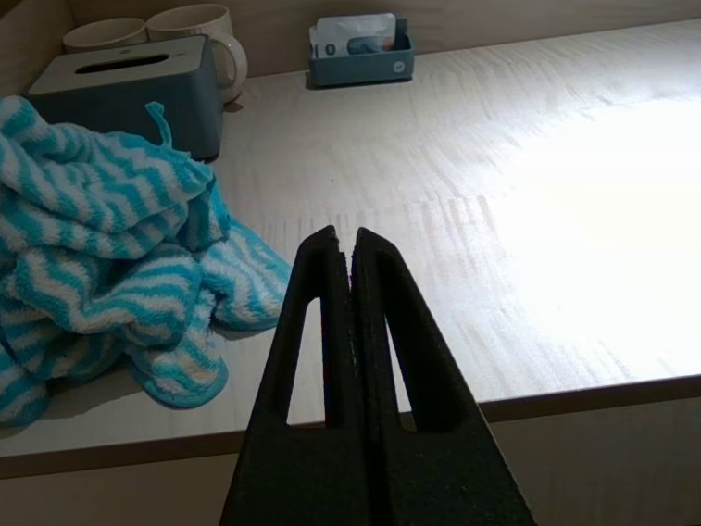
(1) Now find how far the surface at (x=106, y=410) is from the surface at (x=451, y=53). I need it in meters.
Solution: approximately 0.591 meters
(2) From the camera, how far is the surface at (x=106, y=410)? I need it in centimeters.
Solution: approximately 33.6 centimeters
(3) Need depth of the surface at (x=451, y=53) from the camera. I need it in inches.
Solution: approximately 29.3 inches
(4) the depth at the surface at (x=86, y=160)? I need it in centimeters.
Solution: approximately 34.5 centimeters
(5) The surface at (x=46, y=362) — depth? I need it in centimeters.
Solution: approximately 32.5 centimeters
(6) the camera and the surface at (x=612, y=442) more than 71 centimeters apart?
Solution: no
